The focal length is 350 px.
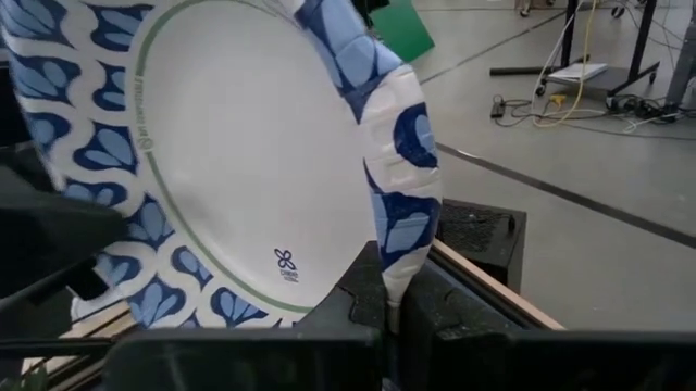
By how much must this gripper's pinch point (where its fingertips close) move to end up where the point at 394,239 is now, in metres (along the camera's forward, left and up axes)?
(-0.035, 0.002, 0.009)

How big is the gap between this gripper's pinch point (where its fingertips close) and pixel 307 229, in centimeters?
4.6

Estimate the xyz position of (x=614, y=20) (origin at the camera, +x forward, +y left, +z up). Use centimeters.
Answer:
(363.3, -272.9, 185.2)

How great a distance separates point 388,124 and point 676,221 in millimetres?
2219

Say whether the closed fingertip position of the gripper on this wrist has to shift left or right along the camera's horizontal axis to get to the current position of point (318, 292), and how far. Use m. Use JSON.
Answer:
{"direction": "left", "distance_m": 0.026}

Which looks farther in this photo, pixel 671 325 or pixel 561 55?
pixel 561 55

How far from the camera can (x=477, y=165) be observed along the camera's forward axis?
2.370 metres

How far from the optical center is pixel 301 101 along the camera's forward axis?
0.412ft

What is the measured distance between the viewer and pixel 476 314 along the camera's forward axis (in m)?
0.062

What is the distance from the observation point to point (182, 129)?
0.157 metres

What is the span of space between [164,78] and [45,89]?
0.141 feet

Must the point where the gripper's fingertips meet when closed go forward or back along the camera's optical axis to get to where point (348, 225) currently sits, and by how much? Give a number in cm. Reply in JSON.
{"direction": "forward", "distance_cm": 2.1}

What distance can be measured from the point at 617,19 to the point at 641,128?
2133 mm

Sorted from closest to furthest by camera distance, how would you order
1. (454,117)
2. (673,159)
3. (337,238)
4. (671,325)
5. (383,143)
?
1. (383,143)
2. (337,238)
3. (671,325)
4. (673,159)
5. (454,117)

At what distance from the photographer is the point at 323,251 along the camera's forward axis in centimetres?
14.1

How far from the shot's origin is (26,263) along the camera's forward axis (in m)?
0.155

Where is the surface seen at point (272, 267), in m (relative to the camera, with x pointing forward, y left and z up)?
(0.160, 0.037, -0.032)

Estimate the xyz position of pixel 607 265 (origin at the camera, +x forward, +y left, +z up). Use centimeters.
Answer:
(154.8, -112.8, -30.8)

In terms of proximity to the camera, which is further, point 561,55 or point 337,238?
point 561,55

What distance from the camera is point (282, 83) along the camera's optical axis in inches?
4.99

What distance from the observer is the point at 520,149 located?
2430mm

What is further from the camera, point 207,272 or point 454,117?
point 454,117

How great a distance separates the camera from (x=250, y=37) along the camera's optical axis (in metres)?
0.125

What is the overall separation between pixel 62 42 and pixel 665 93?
3.414 m

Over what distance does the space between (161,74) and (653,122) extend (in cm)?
306.5

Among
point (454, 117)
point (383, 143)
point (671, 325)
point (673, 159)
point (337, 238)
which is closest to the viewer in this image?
point (383, 143)

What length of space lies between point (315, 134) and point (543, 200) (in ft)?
6.992
